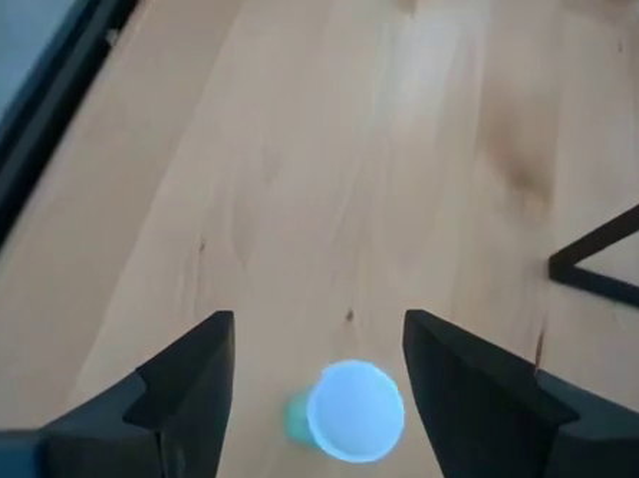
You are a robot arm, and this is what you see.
Tell me the end-effector-frame translation to the white cap at x=355, y=409.
[a] right 0.9 cm; up 2.8 cm; forward 0.9 cm
[b] right 0.9 cm; down 2.8 cm; forward 0.9 cm
b
